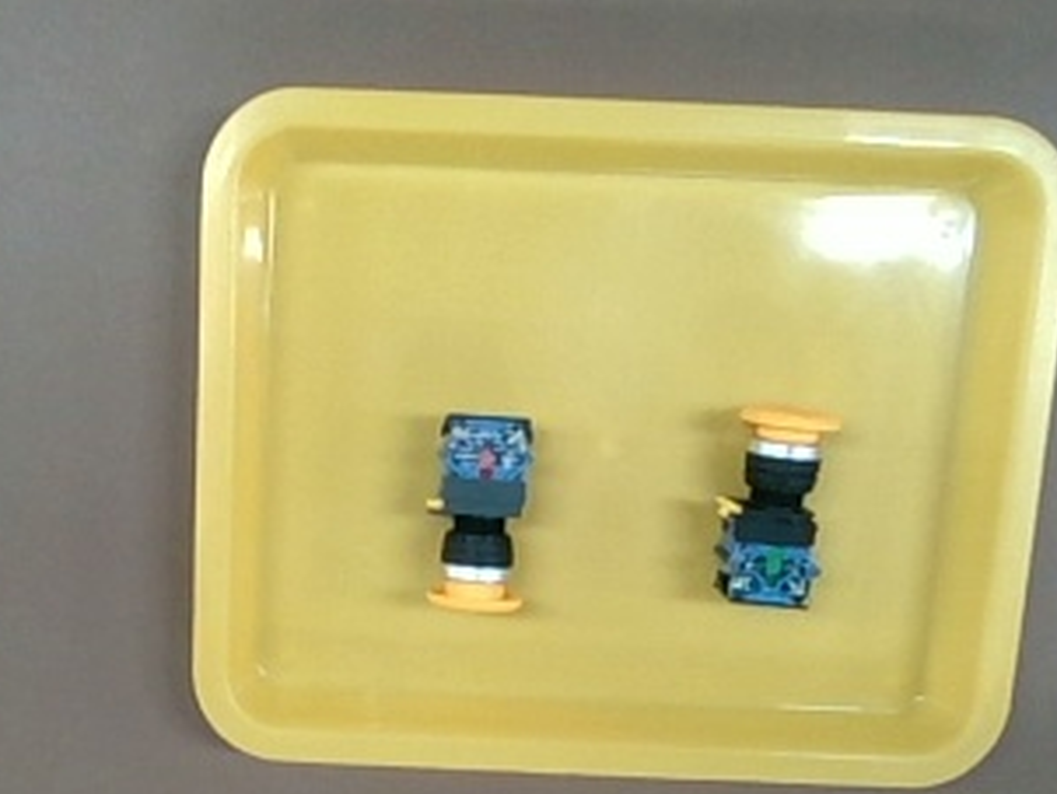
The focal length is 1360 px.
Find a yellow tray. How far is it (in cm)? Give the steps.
Location: (614, 274)
Edges: (201, 421), (1041, 455)
Apparent span = √((1041 - 201)² + (455 - 421)²) = 841 px
Actual span ≈ 33.1 cm
Distance from the camera = focal length × actual span / apparent span = 1360 × 33.1 / 841 = 53.5 cm
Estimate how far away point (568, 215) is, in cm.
54.4
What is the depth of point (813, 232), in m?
0.542
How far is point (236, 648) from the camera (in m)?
0.563
